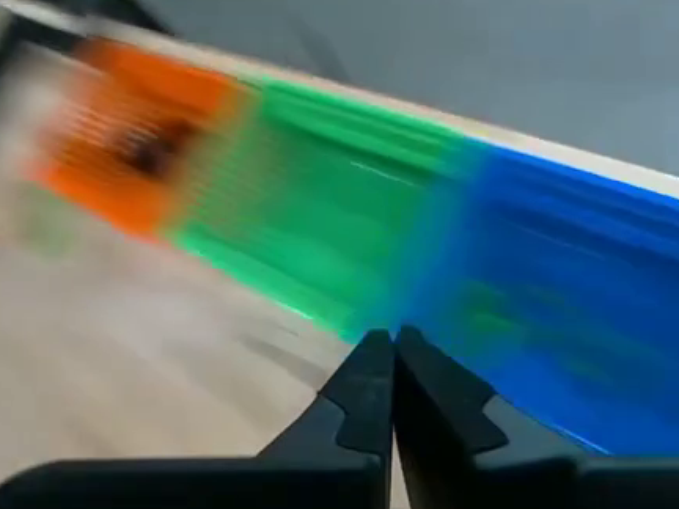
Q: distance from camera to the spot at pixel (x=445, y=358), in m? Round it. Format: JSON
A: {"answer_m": 0.09}
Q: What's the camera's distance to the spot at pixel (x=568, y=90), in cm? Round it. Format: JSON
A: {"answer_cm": 120}
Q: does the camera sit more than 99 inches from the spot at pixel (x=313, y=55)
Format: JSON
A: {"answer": false}
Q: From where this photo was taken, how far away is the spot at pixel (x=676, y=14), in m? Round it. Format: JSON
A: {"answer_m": 1.15}
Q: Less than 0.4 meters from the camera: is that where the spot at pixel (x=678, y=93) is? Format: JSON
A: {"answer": false}
